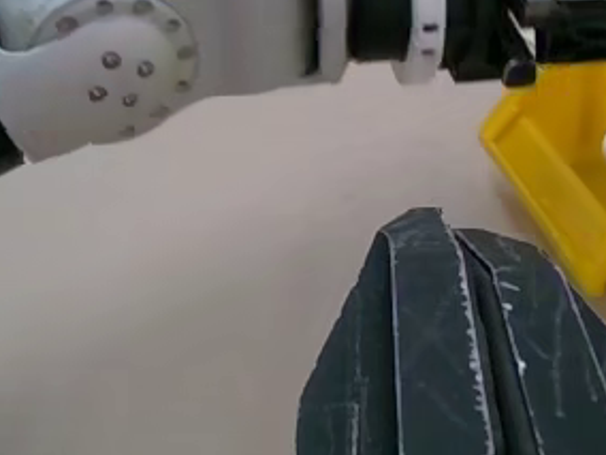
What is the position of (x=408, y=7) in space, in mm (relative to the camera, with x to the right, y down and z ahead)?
(38, -80, 300)

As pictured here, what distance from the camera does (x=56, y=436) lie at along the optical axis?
1.157 feet

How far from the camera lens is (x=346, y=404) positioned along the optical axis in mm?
66

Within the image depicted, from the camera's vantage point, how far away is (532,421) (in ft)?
0.200

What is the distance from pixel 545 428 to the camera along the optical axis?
6.1cm

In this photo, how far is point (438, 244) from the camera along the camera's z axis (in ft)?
0.260

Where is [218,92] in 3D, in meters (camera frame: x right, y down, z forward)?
(-0.030, -0.049, 0.311)

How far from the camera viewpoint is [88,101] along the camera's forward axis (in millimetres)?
285

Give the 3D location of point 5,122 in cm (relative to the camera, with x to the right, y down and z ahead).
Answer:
(-9.6, -3.4, 28.2)

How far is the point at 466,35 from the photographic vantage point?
30.9cm

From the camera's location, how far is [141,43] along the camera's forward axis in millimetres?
277

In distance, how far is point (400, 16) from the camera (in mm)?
301

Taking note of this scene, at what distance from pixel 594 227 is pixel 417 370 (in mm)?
298
